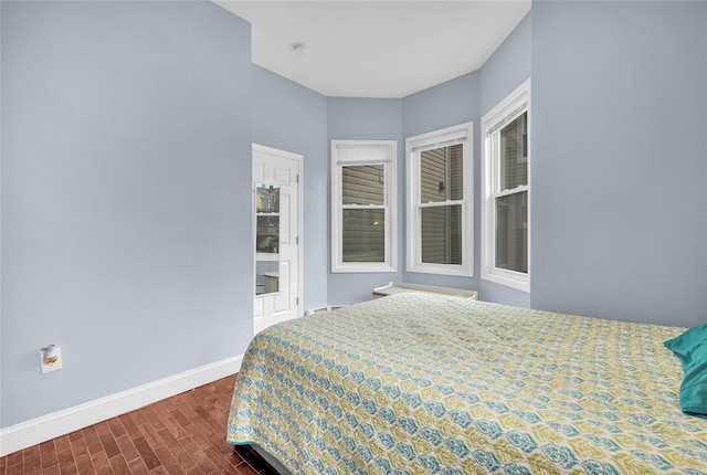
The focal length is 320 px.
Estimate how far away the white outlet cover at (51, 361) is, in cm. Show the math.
Endpoints: (51, 345), (51, 372)
True size ~ 15.0 cm
Size in pixels = 372 - 345 = 27 px
Distance = focal length * true size / size in pixels = 320 * 15.0 / 27 = 177.8 cm
